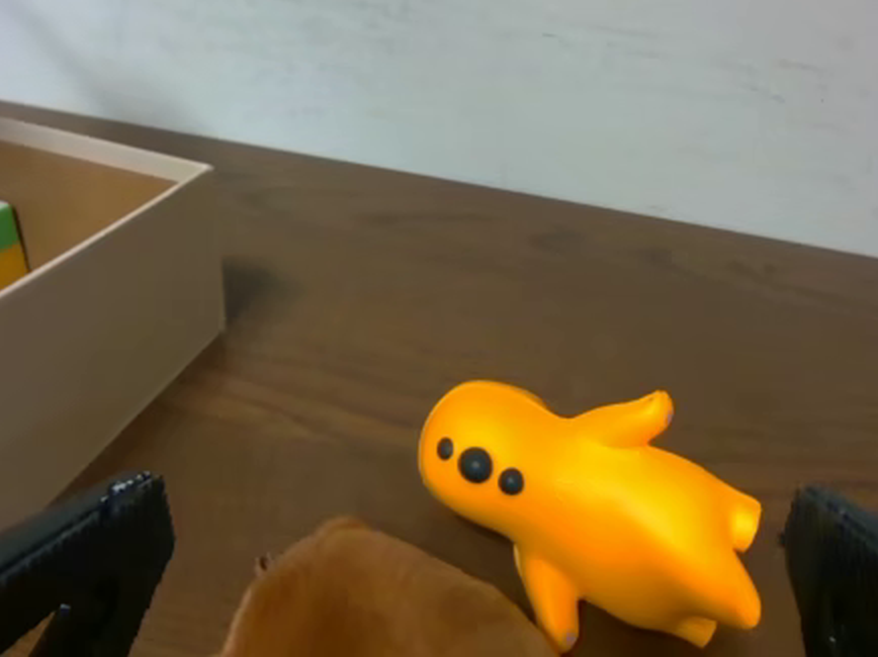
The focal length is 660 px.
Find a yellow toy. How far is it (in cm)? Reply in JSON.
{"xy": [624, 522], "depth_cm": 23.6}
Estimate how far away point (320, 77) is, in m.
0.59
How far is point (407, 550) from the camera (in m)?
0.21
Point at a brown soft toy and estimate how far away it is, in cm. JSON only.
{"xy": [353, 597], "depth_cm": 19.6}
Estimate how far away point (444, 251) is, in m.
0.51
